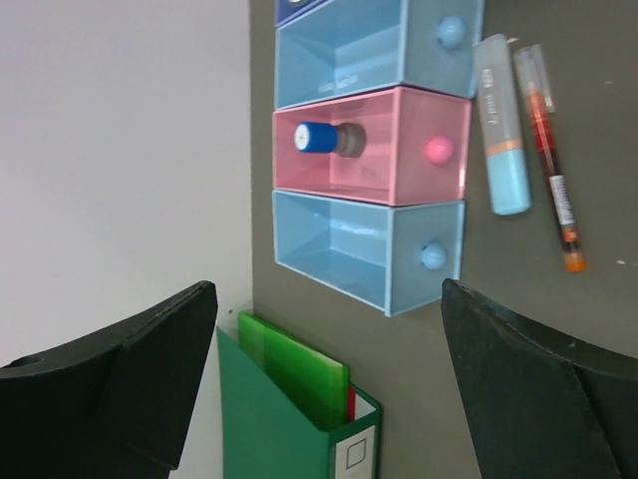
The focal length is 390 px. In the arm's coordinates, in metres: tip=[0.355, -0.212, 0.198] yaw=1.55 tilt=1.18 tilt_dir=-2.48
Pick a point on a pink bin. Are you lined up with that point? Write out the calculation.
Pink bin: at (413, 160)
Spot straight below the gripper: (561, 258)
Gap right in the image ≈ -0.063 m
Gap up in the image ≈ 0.064 m
Image right, in the arm's axes = (cos(yaw), sin(yaw)) = (cos(1.55), sin(1.55)) = (0.021, 1.000)
Image up, in the arm's axes = (-sin(yaw), cos(yaw)) = (-1.000, 0.021)
Move = gap right × image right + gap up × image up = -0.063 × (0.021, 1.000) + 0.064 × (-1.000, 0.021) = (-0.065, -0.062) m
Goal = tip + move = (0.355, -0.212) + (-0.065, -0.062) = (0.290, -0.274) m
Distance to move = √((-0.065)² + (-0.062)²) = 0.090 m
Lined up (within 0.02 m)? 0.090 ≥ 0.02, so no
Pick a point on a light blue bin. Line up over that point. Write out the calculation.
Light blue bin: at (420, 243)
Spot straight below the gripper: (561, 258)
Gap right in the image ≈ -0.066 m
Gap up in the image ≈ 0.008 m
Image right, in the arm's axes = (cos(yaw), sin(yaw)) = (cos(1.55), sin(1.55)) = (0.021, 1.000)
Image up, in the arm's axes = (-sin(yaw), cos(yaw)) = (-1.000, 0.021)
Move = gap right × image right + gap up × image up = -0.066 × (0.021, 1.000) + 0.008 × (-1.000, 0.021) = (-0.009, -0.066) m
Goal = tip + move = (0.355, -0.212) + (-0.009, -0.066) = (0.346, -0.278) m
Distance to move = √((-0.009)² + (-0.066)²) = 0.067 m
Lined up already (within 0.02 m)? 0.067 ≥ 0.02, so no
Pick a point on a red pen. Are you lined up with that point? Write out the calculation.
Red pen: at (528, 59)
Spot straight below the gripper: (561, 258)
Gap right in the image ≈ -0.018 m
Gap up in the image ≈ 0.125 m
Image right, in the arm's axes = (cos(yaw), sin(yaw)) = (cos(1.55), sin(1.55)) = (0.021, 1.000)
Image up, in the arm's axes = (-sin(yaw), cos(yaw)) = (-1.000, 0.021)
Move = gap right × image right + gap up × image up = -0.018 × (0.021, 1.000) + 0.125 × (-1.000, 0.021) = (-0.125, -0.015) m
Goal = tip + move = (0.355, -0.212) + (-0.125, -0.015) = (0.230, -0.227) m
Distance to move = √((-0.125)² + (-0.015)²) = 0.126 m
Lined up (within 0.02 m)? 0.126 ≥ 0.02, so no
